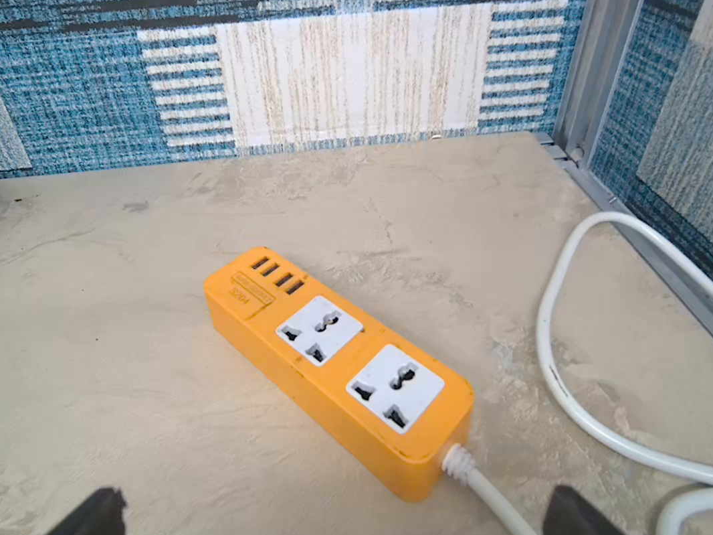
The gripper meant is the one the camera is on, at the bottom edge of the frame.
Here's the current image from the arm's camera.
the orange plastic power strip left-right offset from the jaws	right by 1.3 cm
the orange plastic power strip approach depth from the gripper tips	10.4 cm
